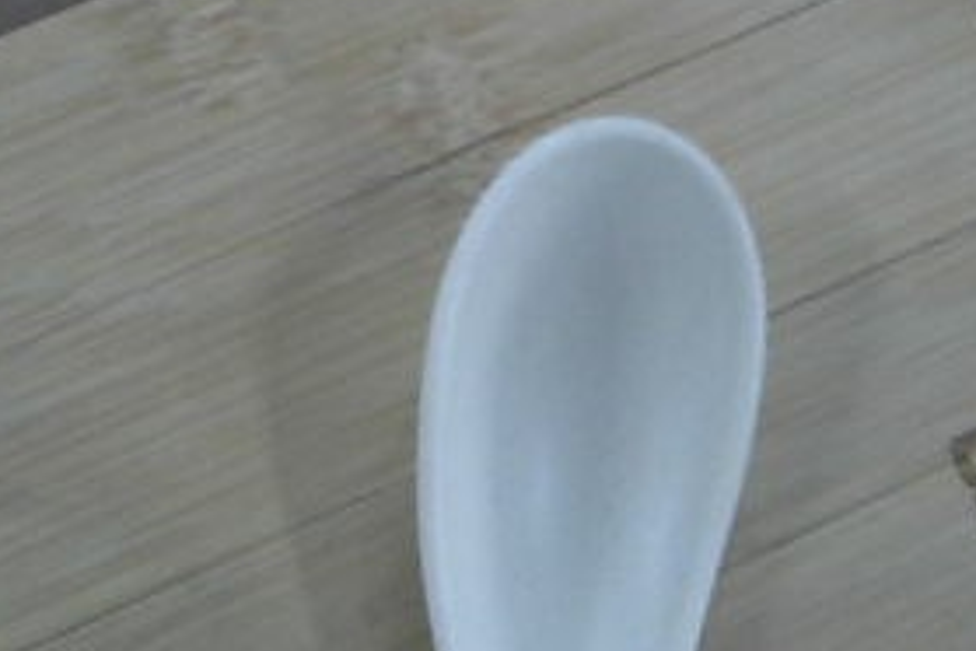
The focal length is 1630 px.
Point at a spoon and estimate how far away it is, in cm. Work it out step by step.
Pixel: (592, 334)
Endpoints: (420, 544), (711, 585)
Size in the image = √((711 - 420)² + (585 - 544)²) = 294 px
Actual size ≈ 2.9 cm
Depth = focal length × actual size / size in the image = 1630 × 2.9 / 294 = 16.1 cm
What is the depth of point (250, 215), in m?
0.18
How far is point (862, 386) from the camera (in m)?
0.18
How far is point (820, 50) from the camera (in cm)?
19.0
